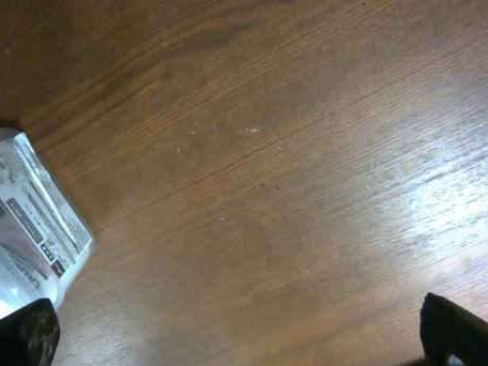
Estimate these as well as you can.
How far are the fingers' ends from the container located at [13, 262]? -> about 143 millimetres
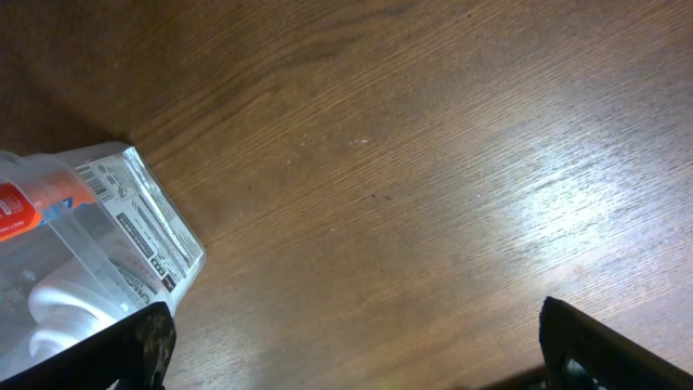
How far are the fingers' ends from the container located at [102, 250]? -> about 151 millimetres
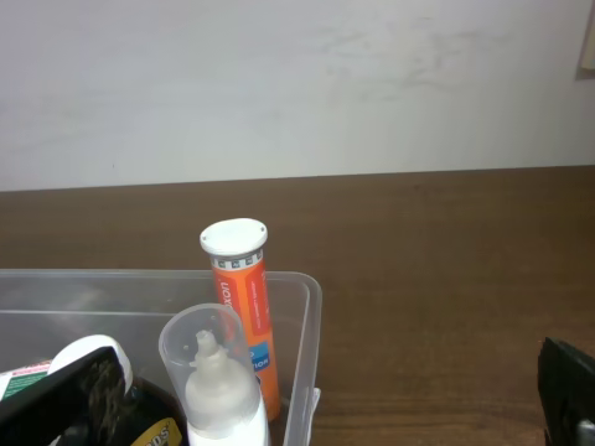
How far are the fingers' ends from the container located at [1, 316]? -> about 287 millimetres
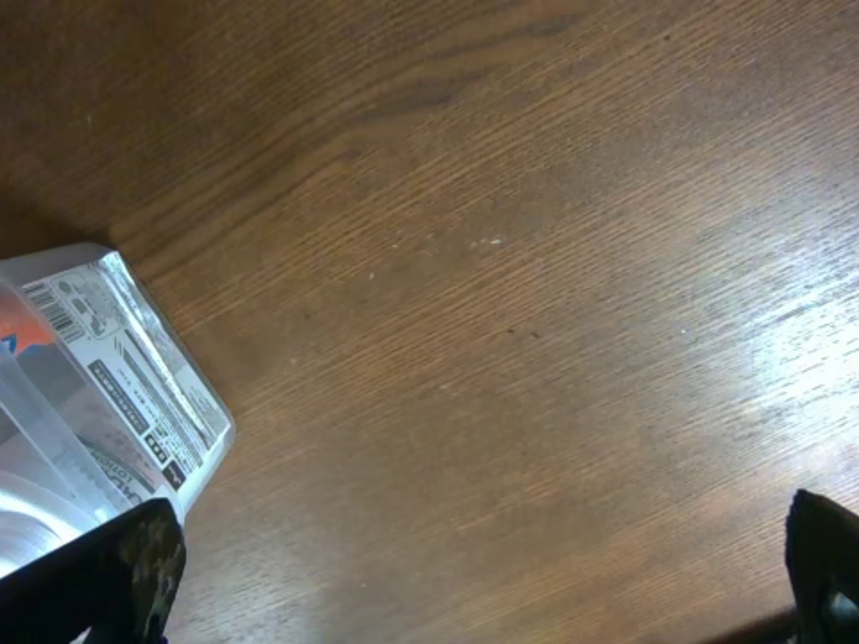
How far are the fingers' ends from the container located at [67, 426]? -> about 151 millimetres
